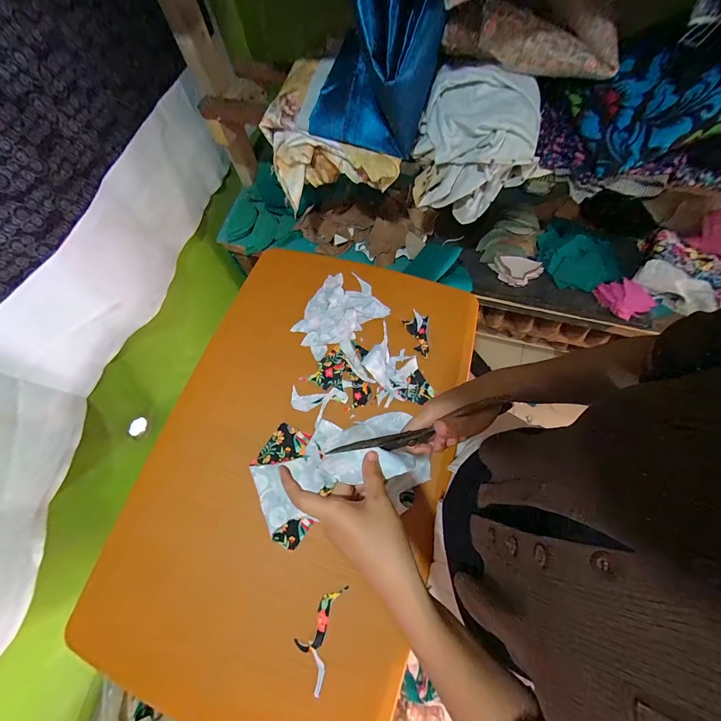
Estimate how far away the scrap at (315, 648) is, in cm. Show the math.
Endpoints: (346, 585), (316, 699)
Actual span ~ 16.1 cm
Apparent span = sqrt((346 - 316)**2 + (699 - 585)**2) = 118 px
Focal length ~ 320 px
Depth = focal length * actual span / apparent span = 320 * 16.1 / 118 = 43.7 cm
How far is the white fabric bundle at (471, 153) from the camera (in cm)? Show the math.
Endpoints: (469, 65), (469, 224)
Actual span ~ 26.3 cm
Apparent span = 224 - 65 = 159 px
Depth = focal length * actual span / apparent span = 320 * 26.3 / 159 = 52.9 cm
